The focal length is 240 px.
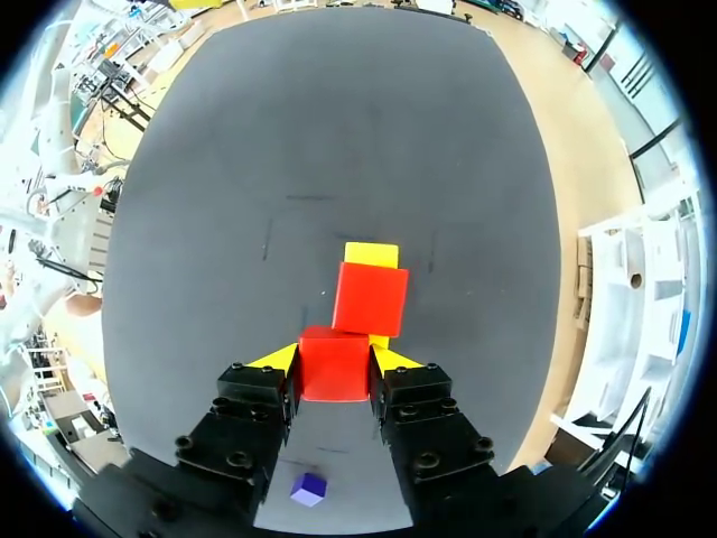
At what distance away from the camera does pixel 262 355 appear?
0.217 m

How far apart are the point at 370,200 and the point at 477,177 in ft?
0.417

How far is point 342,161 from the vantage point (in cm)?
23.5

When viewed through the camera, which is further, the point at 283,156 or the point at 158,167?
the point at 158,167

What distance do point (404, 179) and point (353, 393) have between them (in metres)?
0.205

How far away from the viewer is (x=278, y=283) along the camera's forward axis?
225 millimetres

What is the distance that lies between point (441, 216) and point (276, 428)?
22.4cm

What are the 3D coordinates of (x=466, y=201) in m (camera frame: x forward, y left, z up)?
(0.219, -0.129, 0.063)

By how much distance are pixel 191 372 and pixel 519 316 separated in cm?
38.3

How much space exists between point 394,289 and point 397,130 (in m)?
0.214

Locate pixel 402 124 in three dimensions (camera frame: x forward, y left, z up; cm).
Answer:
(23.6, -6.9, 15.8)

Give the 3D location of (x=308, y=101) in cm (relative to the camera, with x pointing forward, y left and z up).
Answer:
(25.0, 4.4, 20.4)

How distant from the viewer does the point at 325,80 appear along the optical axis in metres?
0.254

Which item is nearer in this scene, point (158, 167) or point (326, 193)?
point (326, 193)

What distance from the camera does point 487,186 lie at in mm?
219

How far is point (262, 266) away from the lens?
0.749 feet

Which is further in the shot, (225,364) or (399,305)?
(225,364)

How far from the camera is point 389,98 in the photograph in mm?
242

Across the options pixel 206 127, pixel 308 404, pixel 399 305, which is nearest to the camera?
pixel 399 305

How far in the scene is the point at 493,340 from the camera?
20.0 cm

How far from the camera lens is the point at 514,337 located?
0.197 m

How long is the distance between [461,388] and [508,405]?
79 mm

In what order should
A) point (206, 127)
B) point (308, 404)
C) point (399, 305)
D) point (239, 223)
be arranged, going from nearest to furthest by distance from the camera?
point (399, 305) < point (308, 404) < point (239, 223) < point (206, 127)
